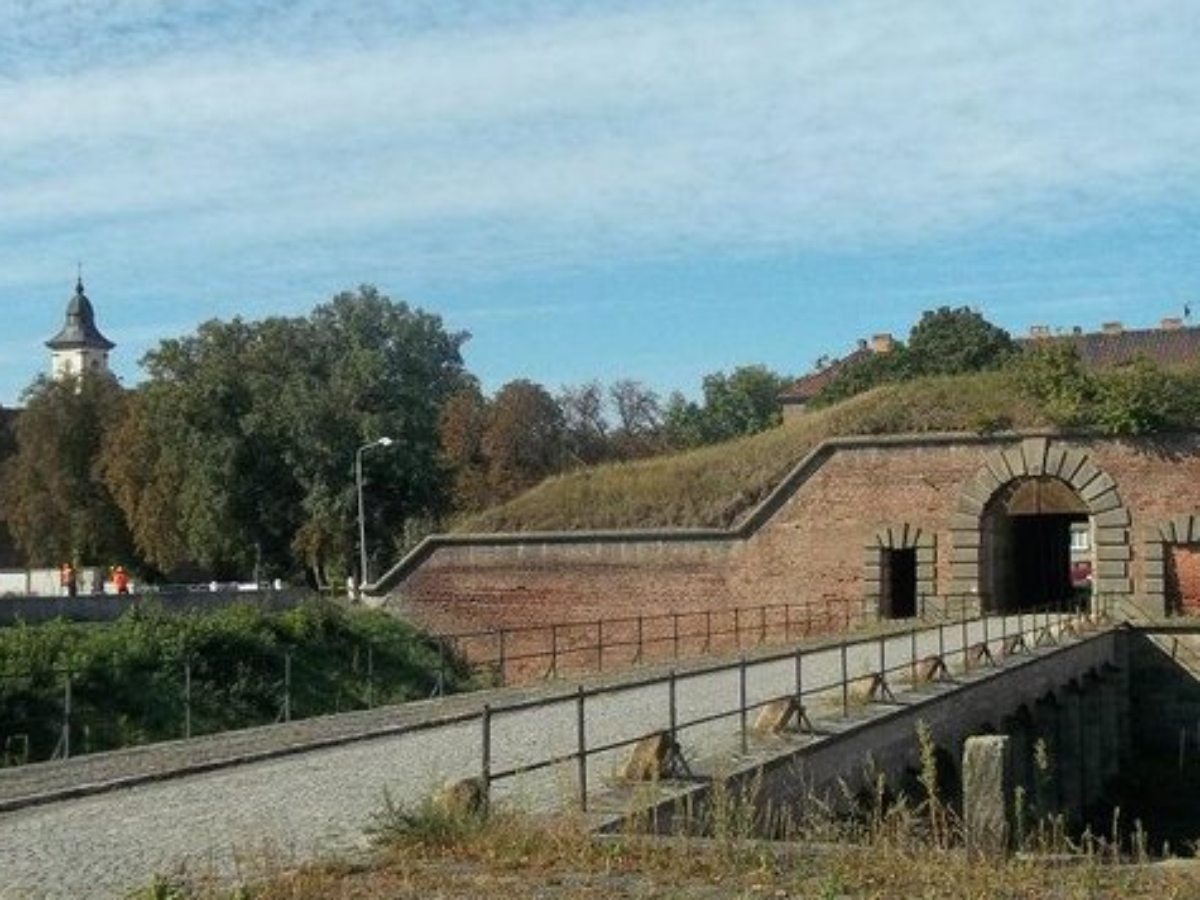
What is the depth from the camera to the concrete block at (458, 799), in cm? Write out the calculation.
Edge pixels: (433, 799), (489, 799)
True size parallel to the image plane ≈ 35.6 cm
Size in the image = 489 - 433 = 56 px
Focal length ≈ 1670 px
Distance from the camera = focal length × true size / size in the image = 1670 × 35.6 / 56 = 1061.6 cm
